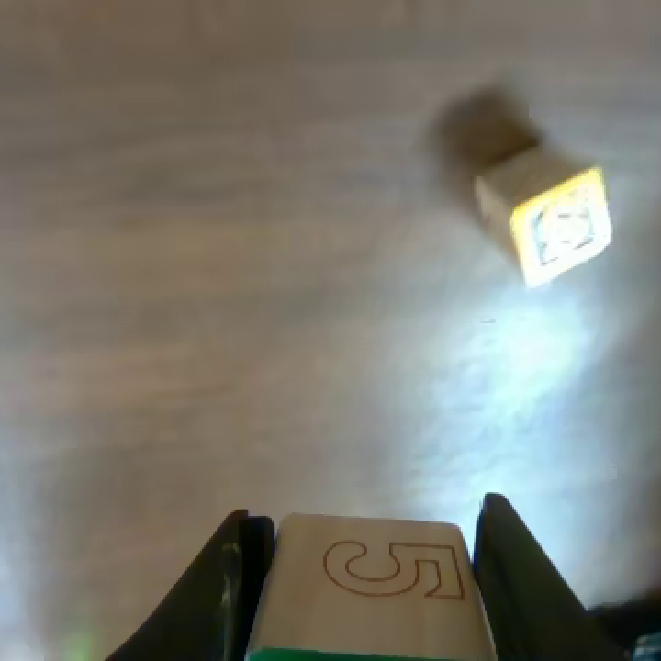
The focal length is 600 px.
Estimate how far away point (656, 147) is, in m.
0.223
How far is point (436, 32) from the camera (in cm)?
18.3
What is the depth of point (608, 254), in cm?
24.5
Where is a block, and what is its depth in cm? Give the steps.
Pixel: (371, 593)
Endpoints: (264, 587), (475, 585)
Size in pixels = √((475 - 264)² + (587 - 585)²) = 211 px
Actual size ≈ 2.7 cm
Depth = focal length · actual size / size in pixels = 600 · 2.7 / 211 = 7.7 cm
